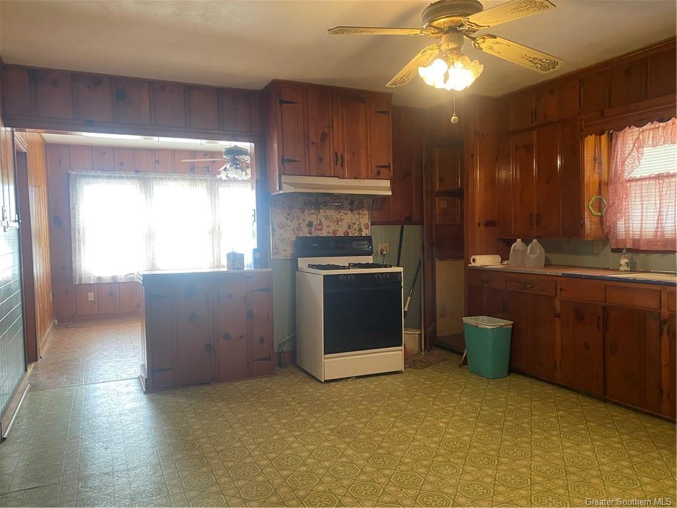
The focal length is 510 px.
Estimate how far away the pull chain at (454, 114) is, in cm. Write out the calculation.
Opposite edges: (454, 91), (454, 124)
Real span ≈ 16.8 cm
Apparent span = 124 - 91 = 33 px
Distance = focal length · real span / apparent span = 510 · 16.8 / 33 = 259.6 cm
